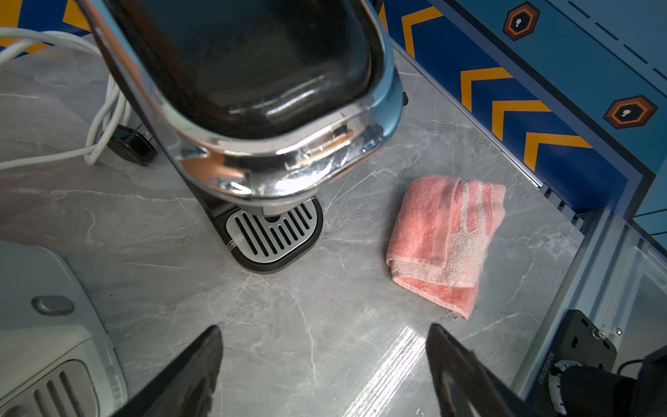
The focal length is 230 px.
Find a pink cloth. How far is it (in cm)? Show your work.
Pixel: (452, 212)
Endpoints: (423, 296), (463, 180)
Apparent size = √((463 - 423)² + (296 - 180)²) = 123 px
Real size ≈ 14.5 cm
Depth = focal length × real size / apparent size = 230 × 14.5 / 123 = 27.1 cm
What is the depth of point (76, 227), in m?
0.25
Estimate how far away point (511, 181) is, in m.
0.39
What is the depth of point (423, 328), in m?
0.28
